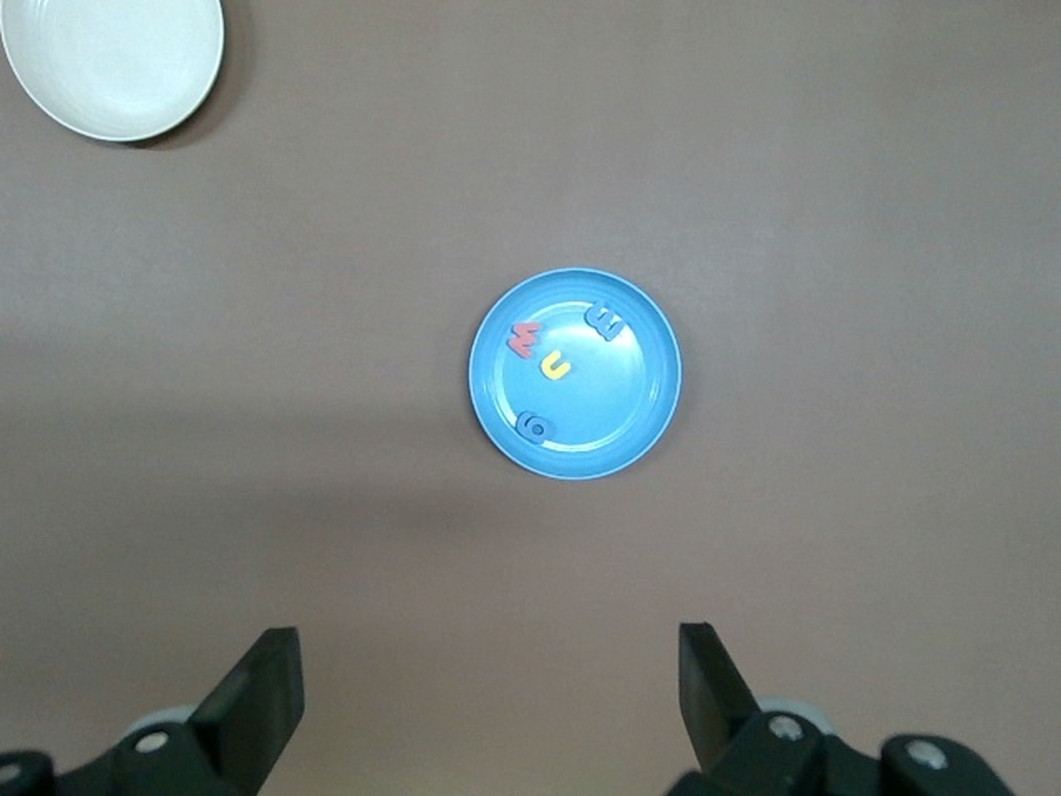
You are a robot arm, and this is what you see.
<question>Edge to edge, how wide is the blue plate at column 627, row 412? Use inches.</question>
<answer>approx. 7.8 in</answer>
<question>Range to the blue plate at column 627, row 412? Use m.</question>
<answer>approx. 0.618 m</answer>
